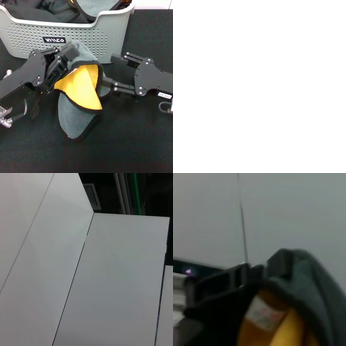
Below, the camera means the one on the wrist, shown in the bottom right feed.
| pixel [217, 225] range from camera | 728 mm |
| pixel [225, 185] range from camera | 734 mm |
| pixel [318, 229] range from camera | 764 mm |
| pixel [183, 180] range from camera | 721 mm |
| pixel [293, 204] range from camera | 756 mm |
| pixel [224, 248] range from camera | 729 mm |
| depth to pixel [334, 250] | 768 mm |
